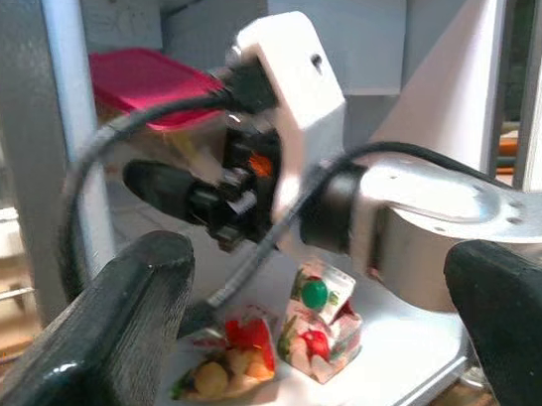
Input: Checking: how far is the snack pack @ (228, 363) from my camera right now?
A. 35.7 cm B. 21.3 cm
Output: A
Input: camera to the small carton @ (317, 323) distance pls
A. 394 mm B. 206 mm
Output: A
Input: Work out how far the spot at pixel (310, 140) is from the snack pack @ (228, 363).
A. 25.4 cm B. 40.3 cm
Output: A
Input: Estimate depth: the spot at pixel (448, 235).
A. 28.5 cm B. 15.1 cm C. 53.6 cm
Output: B
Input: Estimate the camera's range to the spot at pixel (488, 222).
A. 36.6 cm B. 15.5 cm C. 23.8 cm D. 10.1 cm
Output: B
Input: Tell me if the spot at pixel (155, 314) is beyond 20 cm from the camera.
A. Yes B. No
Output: B
